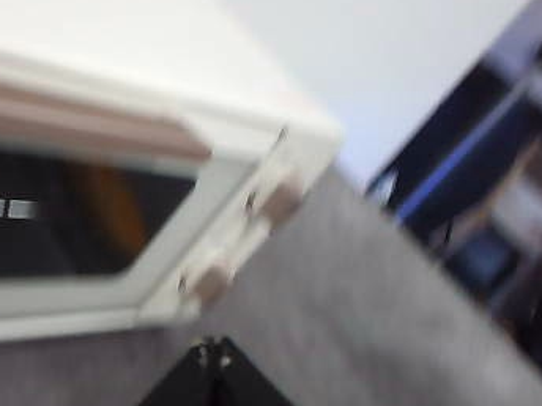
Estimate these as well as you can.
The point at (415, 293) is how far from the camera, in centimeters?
~88.0 centimeters

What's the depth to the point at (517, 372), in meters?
~0.904 meters

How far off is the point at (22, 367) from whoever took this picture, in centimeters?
~40.6 centimeters

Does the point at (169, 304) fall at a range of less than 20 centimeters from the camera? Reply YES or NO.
NO

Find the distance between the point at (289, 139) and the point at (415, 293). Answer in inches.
~21.0 inches

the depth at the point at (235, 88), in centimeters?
~35.6 centimeters

